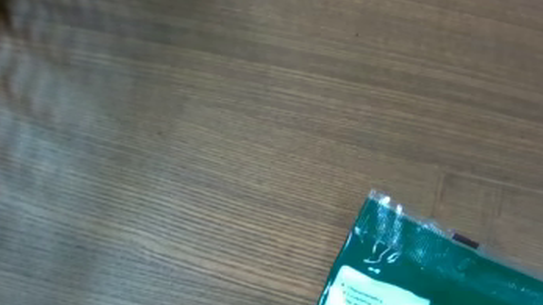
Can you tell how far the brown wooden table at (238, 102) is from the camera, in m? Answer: 0.323 m.
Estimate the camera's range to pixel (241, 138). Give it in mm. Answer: 315 mm.
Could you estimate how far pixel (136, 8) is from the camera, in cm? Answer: 34.3 cm.
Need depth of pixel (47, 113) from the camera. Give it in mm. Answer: 316 mm.
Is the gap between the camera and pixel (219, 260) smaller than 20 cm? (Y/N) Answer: N.
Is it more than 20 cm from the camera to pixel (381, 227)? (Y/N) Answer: Y.
